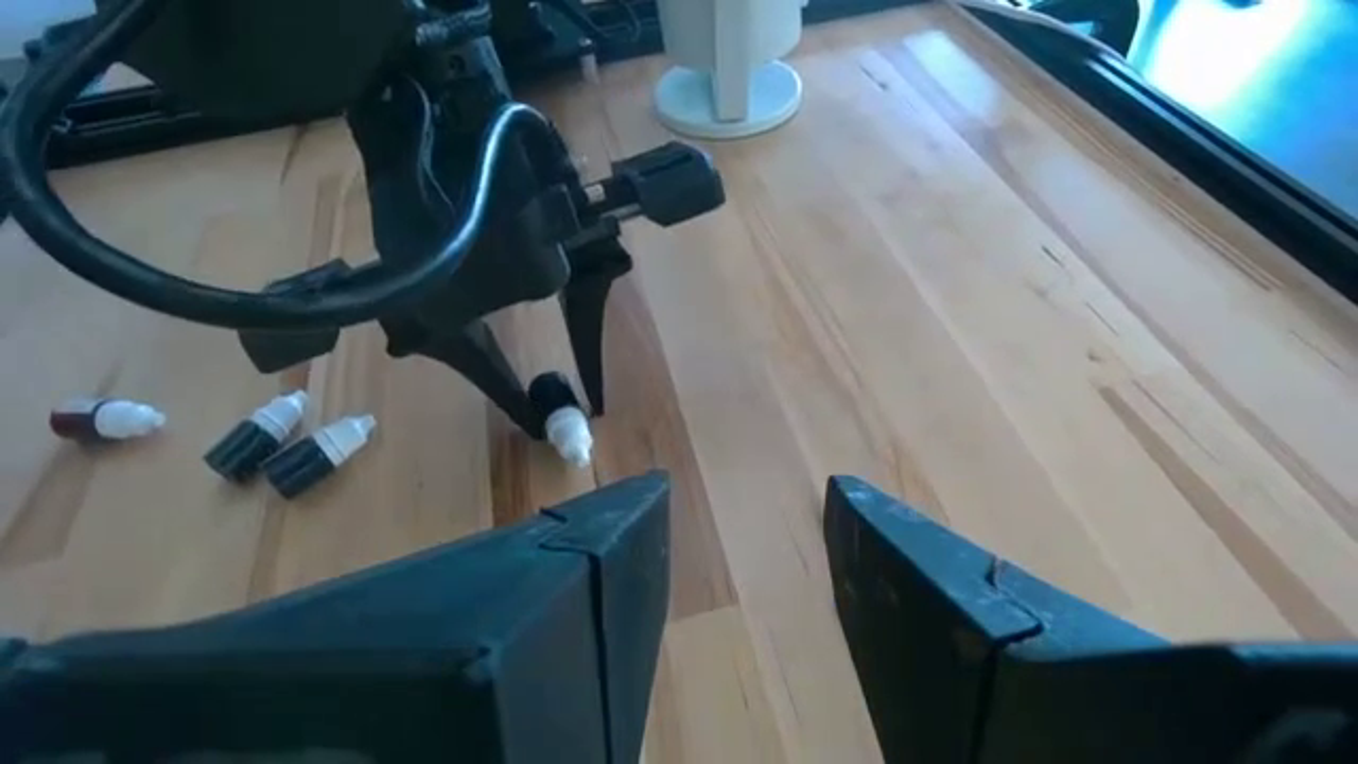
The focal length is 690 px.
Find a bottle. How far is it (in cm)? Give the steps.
Position in the image: (565, 433)
Edge pixels: (539, 375), (586, 464)
Size in pixels = √((586 − 539)² + (464 − 375)²) = 101 px
Physical size ≈ 4.7 cm
Depth = focal length × physical size / size in pixels = 690 × 4.7 / 101 = 32.1 cm
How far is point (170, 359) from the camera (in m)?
0.364
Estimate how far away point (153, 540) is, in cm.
29.1
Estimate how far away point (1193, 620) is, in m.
0.237
